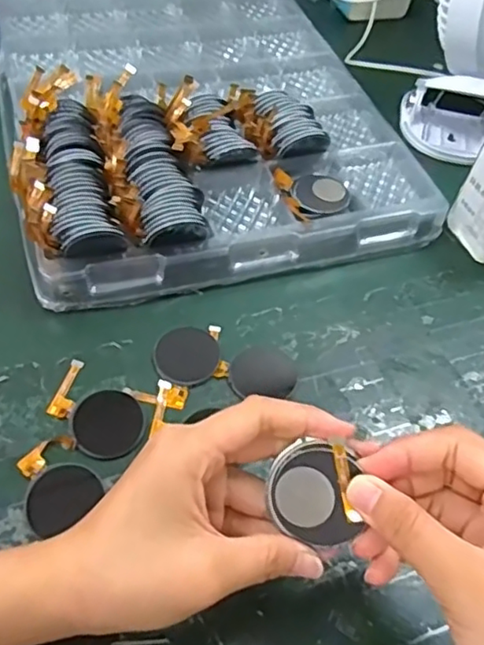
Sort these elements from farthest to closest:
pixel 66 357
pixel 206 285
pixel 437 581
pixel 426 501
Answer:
pixel 206 285
pixel 66 357
pixel 426 501
pixel 437 581

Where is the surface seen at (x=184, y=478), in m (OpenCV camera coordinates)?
(-0.023, 0.061, 0.247)

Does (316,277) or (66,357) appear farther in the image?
(316,277)

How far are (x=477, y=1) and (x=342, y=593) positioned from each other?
16.01 inches

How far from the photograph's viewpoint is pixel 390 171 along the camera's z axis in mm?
498

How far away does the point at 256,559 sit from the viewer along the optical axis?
256 mm

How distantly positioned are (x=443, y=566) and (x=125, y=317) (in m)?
0.241

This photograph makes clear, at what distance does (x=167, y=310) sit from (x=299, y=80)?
290mm

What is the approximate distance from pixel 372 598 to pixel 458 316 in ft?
0.651

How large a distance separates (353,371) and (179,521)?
18.1 centimetres

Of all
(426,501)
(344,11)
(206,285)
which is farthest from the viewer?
(344,11)

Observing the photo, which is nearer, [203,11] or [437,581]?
[437,581]

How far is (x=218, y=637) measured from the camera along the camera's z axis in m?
0.300

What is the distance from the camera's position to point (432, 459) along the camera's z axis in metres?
0.259

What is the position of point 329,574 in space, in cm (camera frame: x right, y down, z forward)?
(4.4, 12.6, 32.1)

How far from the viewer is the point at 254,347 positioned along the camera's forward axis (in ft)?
1.292

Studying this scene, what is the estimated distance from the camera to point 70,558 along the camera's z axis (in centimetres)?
24.7

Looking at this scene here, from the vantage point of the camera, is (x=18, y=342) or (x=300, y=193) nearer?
(x=18, y=342)

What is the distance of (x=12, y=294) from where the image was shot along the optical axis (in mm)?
400

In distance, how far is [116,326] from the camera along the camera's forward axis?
39.2 cm

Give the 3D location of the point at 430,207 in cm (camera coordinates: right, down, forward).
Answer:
(14.0, -8.6, 45.2)

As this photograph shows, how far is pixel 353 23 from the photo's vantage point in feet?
2.173

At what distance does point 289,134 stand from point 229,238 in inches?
4.45
